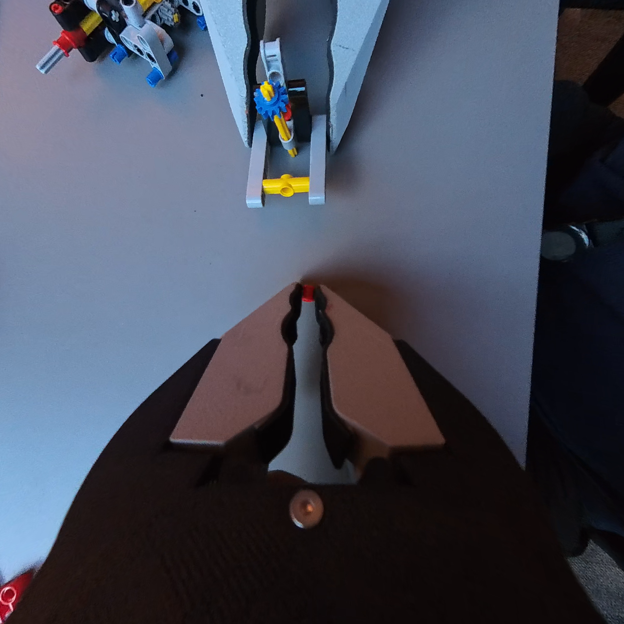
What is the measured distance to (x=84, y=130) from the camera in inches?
6.37

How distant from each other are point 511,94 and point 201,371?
0.231m

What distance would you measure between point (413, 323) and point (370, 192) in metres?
0.079

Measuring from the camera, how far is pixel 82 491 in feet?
0.181

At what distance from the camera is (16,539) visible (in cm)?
13.8

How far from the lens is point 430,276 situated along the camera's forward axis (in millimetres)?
158

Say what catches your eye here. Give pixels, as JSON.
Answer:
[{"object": "tiny red peg", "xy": [307, 292]}]

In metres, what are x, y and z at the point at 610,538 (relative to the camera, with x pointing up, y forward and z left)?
(-0.258, 0.319, -0.339)

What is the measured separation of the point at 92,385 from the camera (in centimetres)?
14.7

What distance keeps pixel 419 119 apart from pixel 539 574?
0.201 meters

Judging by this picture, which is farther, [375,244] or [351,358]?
[375,244]

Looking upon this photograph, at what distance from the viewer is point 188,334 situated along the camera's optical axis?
15.1 centimetres

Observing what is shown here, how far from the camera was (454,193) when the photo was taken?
16.3 centimetres

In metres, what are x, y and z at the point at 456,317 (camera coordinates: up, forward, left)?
(-0.003, 0.156, -0.080)

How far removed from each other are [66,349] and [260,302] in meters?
0.106

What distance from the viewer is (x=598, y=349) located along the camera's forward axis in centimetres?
18.8

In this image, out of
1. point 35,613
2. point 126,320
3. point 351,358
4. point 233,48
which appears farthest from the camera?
point 126,320

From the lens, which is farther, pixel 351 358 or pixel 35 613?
pixel 351 358
